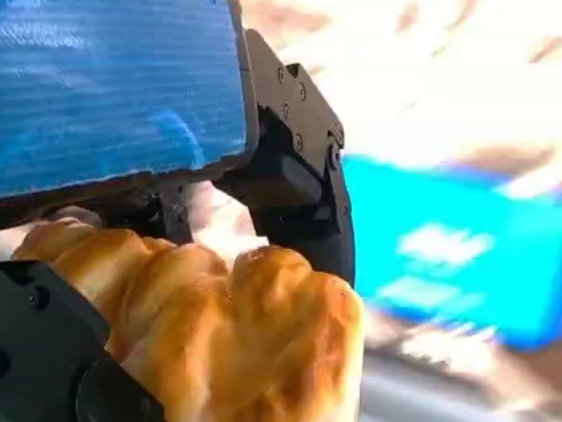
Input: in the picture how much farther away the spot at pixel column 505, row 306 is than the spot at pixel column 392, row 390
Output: 6.9 in
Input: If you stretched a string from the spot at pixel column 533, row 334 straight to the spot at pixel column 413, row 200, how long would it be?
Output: 15.7 in
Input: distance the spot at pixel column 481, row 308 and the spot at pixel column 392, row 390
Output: 12.9 in
